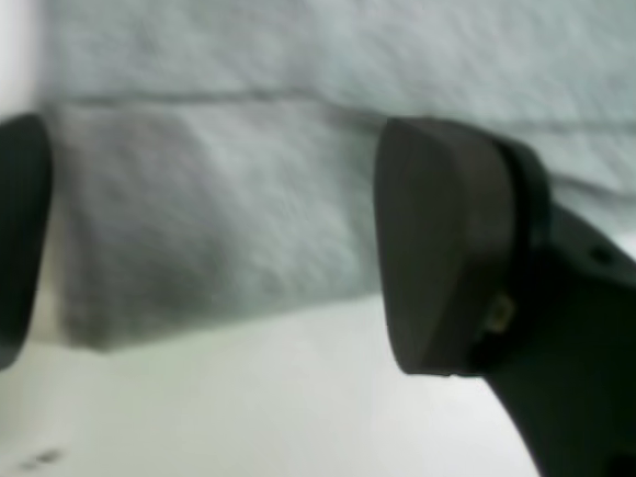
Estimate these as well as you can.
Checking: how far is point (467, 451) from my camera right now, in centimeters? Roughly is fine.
16
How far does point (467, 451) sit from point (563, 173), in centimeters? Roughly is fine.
8
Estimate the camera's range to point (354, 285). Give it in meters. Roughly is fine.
0.15
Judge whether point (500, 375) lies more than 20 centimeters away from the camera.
no
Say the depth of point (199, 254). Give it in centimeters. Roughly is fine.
13
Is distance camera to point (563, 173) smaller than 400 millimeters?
yes
